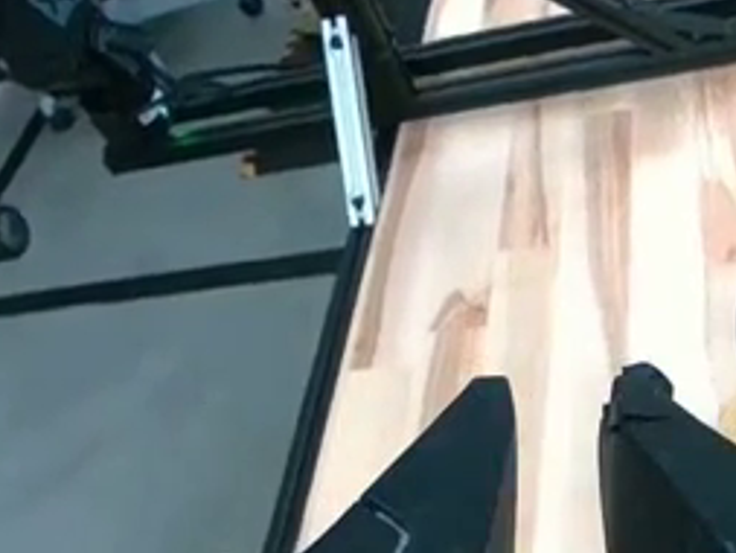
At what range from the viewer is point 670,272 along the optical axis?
562mm

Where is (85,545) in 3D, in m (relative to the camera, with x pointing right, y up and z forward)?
(-0.497, -0.482, 1.771)

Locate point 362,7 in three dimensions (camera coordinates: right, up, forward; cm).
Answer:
(-0.2, 19.7, 69.5)

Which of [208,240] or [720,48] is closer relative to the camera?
[720,48]

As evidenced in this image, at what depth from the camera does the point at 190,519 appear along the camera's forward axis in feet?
5.61

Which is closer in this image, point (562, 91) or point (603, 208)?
point (603, 208)

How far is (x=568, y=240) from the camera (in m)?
0.61

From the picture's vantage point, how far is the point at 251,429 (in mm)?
1792

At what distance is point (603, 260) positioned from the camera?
0.59 meters

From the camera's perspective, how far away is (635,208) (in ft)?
1.99

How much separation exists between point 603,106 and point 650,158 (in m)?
0.07

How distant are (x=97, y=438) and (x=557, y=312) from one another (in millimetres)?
1537

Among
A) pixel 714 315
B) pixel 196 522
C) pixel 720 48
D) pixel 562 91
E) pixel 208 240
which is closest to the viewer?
pixel 714 315

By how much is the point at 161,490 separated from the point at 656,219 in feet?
4.53

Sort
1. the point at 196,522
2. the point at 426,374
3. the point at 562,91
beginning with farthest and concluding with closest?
the point at 196,522
the point at 562,91
the point at 426,374

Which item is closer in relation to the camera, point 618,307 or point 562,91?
point 618,307

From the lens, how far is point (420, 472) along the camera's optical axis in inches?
3.15

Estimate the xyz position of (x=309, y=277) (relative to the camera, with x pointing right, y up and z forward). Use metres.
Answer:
(-0.113, -0.002, 2.004)

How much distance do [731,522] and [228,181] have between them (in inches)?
91.51

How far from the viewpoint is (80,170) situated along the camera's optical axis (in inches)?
105.06

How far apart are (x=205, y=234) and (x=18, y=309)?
490 mm

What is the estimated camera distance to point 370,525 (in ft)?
0.23

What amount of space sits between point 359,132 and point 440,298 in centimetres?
15.5
